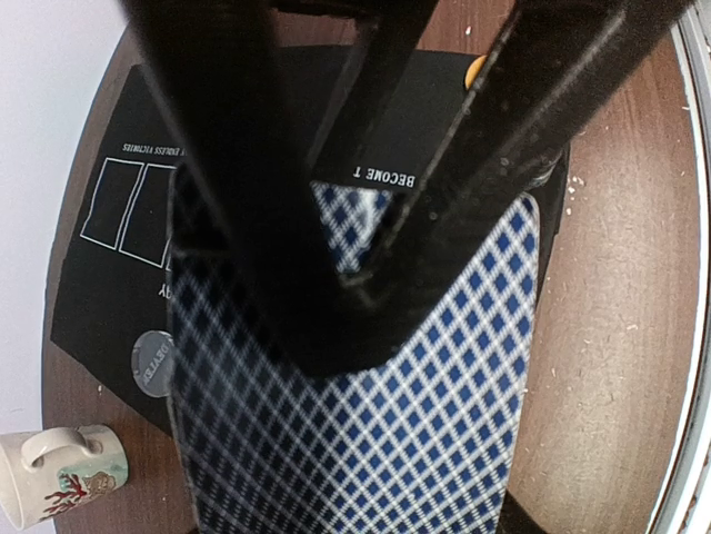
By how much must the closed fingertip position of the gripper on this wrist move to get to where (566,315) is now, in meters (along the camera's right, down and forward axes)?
(0.124, -0.029, 0.118)

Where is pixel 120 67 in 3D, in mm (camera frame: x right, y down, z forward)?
(-353, -302, 397)

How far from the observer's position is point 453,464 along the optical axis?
55 mm

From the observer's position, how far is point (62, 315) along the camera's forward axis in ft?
1.125

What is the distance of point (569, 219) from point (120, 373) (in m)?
0.412

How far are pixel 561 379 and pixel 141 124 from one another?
1.523 ft

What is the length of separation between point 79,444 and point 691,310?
0.487m

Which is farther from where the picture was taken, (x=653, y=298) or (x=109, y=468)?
(x=109, y=468)

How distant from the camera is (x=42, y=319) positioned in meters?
0.389

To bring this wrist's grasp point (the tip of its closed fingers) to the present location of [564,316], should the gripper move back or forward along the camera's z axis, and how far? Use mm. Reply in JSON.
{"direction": "forward", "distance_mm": 118}

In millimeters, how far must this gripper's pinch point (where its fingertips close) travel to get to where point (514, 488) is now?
173

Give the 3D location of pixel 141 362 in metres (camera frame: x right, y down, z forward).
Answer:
(-0.206, 0.077, 0.294)

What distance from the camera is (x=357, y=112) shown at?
0.083m

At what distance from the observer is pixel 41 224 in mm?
380

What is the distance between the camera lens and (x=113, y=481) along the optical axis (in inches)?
11.33

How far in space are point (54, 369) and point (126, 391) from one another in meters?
0.188

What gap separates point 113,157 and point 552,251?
0.447 metres

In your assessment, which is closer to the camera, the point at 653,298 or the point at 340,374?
the point at 340,374

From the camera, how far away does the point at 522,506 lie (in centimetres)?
20.3

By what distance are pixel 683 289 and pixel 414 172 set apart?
20.4 cm

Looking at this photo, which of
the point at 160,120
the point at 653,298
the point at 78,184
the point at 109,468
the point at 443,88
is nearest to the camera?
the point at 653,298

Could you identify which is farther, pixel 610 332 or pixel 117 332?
pixel 117 332

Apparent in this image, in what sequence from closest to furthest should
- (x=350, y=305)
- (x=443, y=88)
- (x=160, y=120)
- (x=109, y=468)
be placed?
(x=350, y=305) → (x=443, y=88) → (x=109, y=468) → (x=160, y=120)

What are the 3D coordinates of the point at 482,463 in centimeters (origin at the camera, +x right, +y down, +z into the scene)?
(1.9, 3.1, 5.5)

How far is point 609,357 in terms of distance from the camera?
0.654ft

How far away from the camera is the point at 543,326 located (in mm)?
215

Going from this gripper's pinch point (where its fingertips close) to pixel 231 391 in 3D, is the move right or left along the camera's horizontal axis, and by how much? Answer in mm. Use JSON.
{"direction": "left", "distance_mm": 21}
